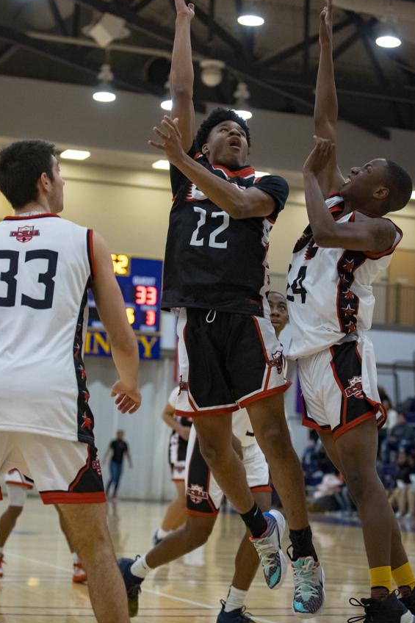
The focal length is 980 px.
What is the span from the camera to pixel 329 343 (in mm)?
4753

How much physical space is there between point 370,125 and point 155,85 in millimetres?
5577

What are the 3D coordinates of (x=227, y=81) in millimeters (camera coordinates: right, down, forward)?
(483, -5585, 23841)

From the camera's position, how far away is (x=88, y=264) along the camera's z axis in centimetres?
371

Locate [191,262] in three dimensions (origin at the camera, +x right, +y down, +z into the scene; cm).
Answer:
(-8, -24, 476)

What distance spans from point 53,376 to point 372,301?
2.02 metres

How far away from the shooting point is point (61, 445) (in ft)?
11.5

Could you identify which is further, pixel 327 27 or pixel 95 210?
pixel 95 210

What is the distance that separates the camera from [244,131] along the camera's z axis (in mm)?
5203

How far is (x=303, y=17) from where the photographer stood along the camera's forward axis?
22967 millimetres

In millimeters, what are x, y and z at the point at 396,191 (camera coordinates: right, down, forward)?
(943, -600, 4913)

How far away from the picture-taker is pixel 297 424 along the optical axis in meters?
25.1

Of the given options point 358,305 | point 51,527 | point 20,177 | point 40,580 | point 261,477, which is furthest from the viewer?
point 51,527

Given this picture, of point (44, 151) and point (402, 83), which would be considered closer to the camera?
point (44, 151)

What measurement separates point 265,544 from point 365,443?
2.52 ft

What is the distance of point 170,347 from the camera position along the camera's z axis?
2521cm

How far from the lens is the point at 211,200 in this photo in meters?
4.64

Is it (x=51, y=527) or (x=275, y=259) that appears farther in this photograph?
(x=275, y=259)

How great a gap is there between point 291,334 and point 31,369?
182 centimetres

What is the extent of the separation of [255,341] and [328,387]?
0.41 m

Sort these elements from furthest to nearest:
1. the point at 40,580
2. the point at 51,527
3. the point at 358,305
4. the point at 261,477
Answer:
the point at 51,527, the point at 40,580, the point at 261,477, the point at 358,305

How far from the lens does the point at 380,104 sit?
1083 inches

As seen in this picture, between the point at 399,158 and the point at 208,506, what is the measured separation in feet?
66.2
